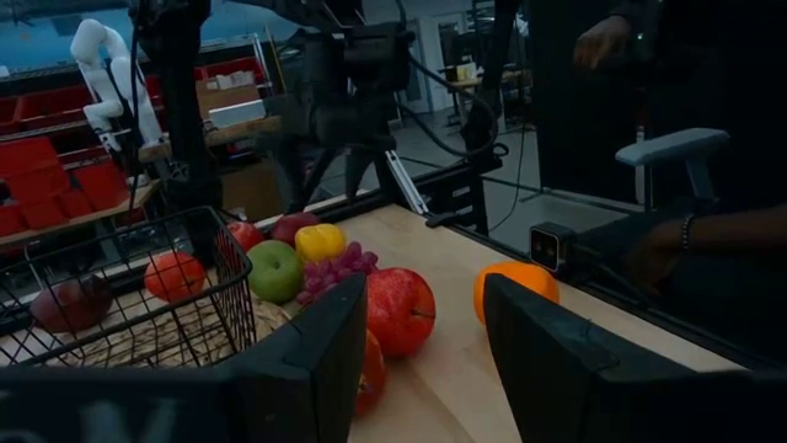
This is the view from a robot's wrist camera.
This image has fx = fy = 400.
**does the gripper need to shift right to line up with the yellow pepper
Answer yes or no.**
no

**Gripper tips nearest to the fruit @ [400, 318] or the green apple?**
the fruit

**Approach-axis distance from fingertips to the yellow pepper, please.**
roughly 40.8 cm

